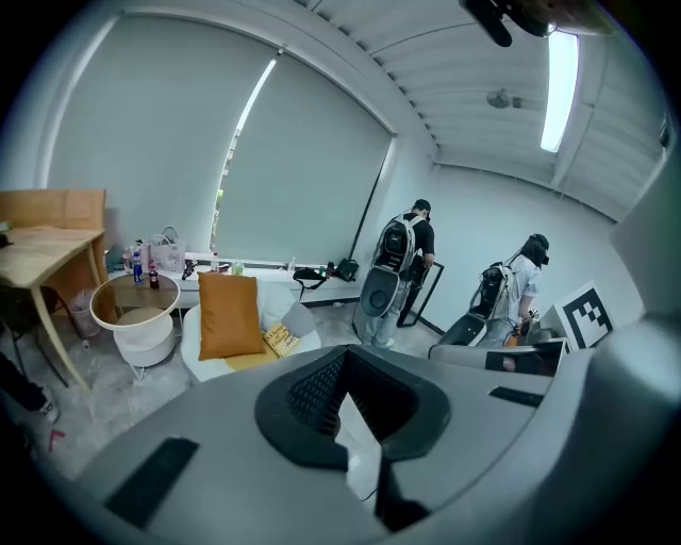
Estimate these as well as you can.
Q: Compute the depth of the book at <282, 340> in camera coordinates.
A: ~978 millimeters
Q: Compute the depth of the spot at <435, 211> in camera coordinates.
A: ~2440 millimeters
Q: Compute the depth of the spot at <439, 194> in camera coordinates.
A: ~2370 millimeters
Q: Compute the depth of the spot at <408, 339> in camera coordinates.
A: ~2008 millimeters
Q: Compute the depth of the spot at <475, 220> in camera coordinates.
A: ~2029 millimeters
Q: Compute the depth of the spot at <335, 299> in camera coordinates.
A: ~2220 millimeters
